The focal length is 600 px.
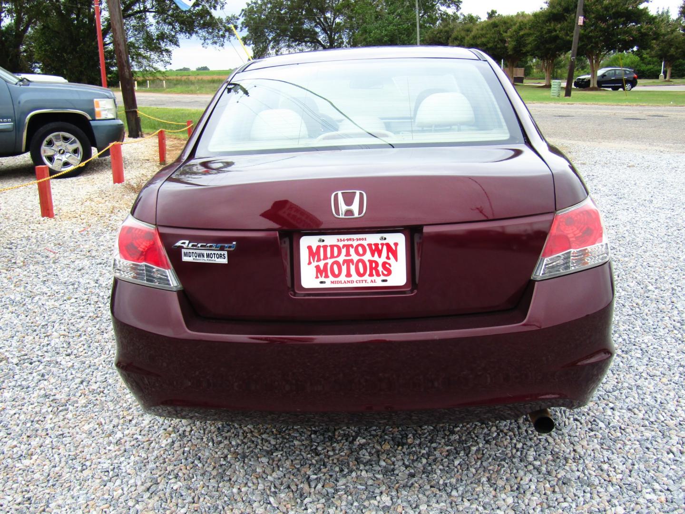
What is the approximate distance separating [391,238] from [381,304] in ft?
0.67

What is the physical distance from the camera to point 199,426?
2666mm

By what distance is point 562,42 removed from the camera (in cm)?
4669

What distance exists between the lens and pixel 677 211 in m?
6.50

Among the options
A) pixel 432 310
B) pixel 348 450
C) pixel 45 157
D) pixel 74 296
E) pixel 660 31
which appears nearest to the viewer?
pixel 432 310

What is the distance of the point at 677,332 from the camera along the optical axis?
3.50 m

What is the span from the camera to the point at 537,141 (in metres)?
2.28

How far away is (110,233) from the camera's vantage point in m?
6.14

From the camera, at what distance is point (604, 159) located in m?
10.1

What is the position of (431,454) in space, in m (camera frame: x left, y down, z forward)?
(-0.35, 0.78, 2.40)

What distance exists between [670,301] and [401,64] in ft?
8.21

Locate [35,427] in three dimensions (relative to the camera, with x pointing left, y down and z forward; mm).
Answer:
(1353, 753, 2668)

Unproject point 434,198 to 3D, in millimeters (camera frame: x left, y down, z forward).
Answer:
(-273, -174, 1801)

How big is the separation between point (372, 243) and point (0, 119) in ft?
27.7

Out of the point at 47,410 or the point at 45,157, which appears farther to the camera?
the point at 45,157

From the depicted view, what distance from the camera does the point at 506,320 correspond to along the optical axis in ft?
6.04

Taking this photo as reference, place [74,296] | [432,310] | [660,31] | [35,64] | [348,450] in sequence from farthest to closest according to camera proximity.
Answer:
[660,31] > [35,64] > [74,296] > [348,450] > [432,310]

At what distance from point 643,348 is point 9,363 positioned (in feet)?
11.3

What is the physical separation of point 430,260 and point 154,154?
11340 millimetres

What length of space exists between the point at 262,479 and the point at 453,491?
2.32 feet

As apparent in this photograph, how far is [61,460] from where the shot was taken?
243cm

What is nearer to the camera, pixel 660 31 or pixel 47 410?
pixel 47 410

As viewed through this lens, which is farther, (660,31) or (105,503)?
(660,31)
